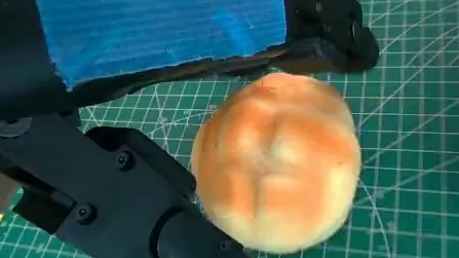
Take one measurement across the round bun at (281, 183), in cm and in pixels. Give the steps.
Physical size ≈ 7.3 cm
Edge pixels: (256, 81), (298, 251)
Apparent size = √((298 - 256)² + (251 - 81)²) = 175 px
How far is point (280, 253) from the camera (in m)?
0.163
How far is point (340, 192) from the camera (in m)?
0.156
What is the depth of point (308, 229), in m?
0.153
